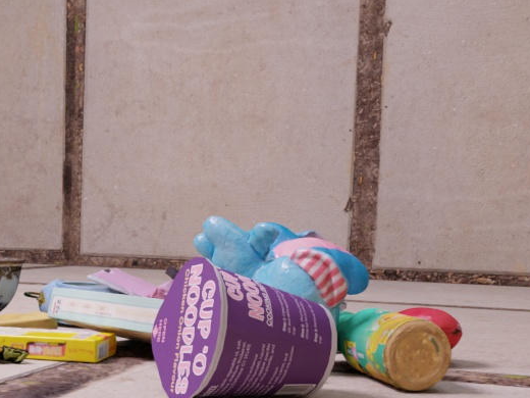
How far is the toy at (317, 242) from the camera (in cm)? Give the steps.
Edge pixels: (256, 226), (368, 271)
Real size ~ 15.8 cm
Size in the image = sqrt((368 - 256)**2 + (271 - 226)**2) = 121 px
Focal length ~ 940 px
Distance = focal length * real size / size in the image = 940 * 15.8 / 121 = 122.7 cm
